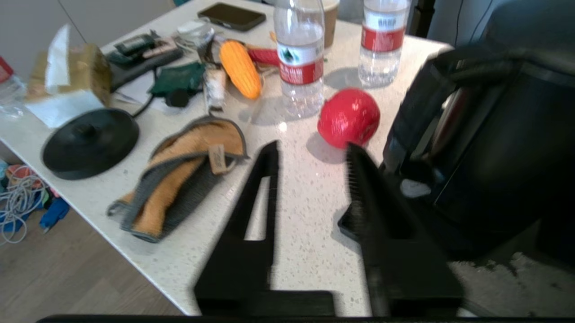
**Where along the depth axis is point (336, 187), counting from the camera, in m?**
about 0.361 m

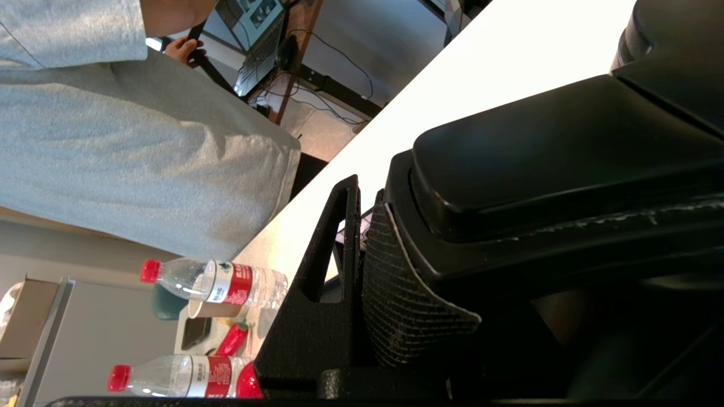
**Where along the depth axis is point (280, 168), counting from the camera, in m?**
about 0.783 m

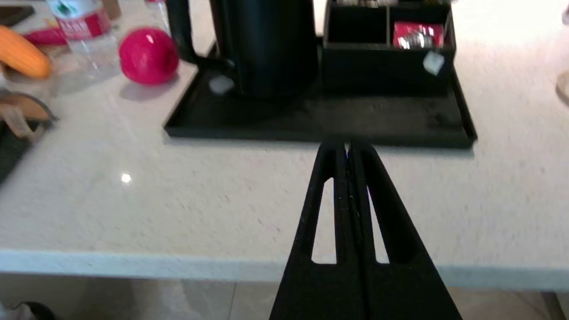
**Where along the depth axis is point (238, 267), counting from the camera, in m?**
about 0.338 m

